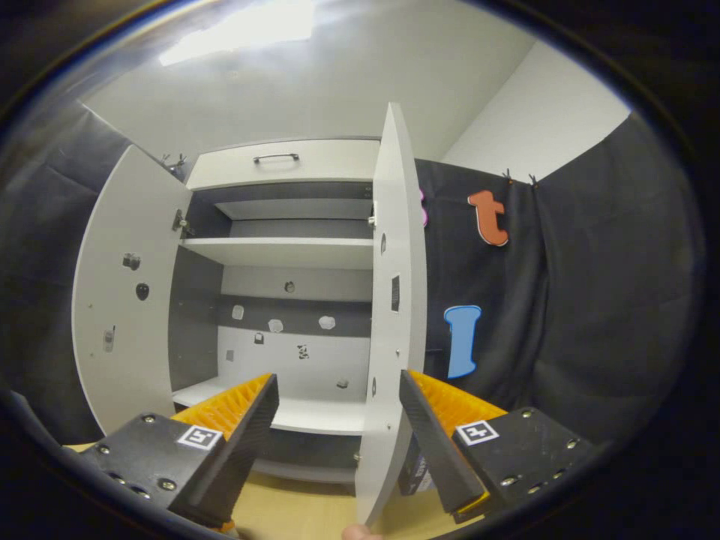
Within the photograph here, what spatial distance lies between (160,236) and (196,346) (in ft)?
1.24

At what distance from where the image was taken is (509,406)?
80.7 cm

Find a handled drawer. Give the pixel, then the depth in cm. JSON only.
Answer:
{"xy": [278, 161], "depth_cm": 53.9}

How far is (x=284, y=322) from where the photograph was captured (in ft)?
2.47

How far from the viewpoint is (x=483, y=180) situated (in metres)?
1.04

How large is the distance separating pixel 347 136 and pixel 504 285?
898 mm

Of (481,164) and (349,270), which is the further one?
(481,164)

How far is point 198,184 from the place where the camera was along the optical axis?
0.50 m

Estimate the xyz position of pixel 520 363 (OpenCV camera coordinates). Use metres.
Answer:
(0.742, 0.466, 0.846)

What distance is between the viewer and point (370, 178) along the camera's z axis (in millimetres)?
533

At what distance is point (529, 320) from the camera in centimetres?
88.4

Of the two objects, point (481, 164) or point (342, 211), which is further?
point (481, 164)

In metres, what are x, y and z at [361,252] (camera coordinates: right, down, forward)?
(0.005, -0.048, 0.580)

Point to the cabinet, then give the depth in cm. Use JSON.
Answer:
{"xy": [289, 247], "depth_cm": 54.7}

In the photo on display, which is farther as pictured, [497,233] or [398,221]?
[497,233]

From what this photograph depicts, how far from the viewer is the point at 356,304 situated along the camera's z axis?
814 millimetres

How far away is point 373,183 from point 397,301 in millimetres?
388

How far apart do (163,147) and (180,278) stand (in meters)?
2.44

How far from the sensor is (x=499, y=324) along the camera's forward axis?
0.89 meters
